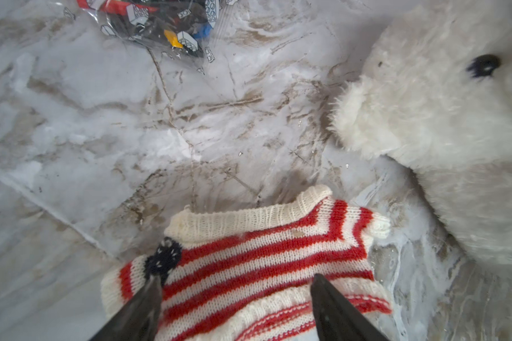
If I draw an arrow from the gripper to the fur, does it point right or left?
right
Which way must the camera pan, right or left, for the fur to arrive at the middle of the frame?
right
